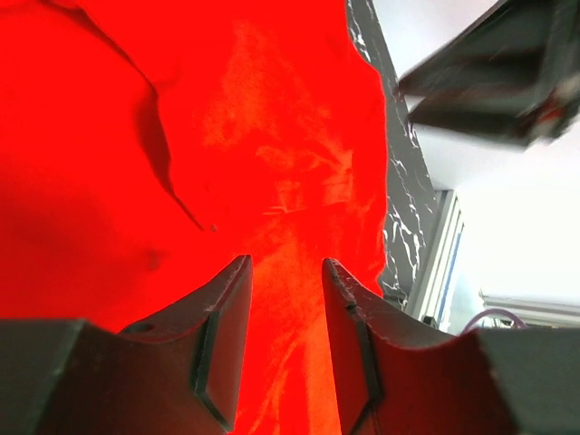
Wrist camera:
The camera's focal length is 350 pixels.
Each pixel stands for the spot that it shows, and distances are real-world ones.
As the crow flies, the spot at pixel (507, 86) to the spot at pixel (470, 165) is 0.358 meters.
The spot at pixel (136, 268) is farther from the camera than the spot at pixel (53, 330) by 0.118 meters.
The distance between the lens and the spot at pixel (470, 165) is 0.508 meters.
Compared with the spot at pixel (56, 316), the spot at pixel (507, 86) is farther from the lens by 0.053 meters.
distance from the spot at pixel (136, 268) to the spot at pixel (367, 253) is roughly 0.204 meters
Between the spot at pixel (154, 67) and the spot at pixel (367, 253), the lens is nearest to the spot at pixel (154, 67).
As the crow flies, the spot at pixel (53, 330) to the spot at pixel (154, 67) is 0.150 meters.
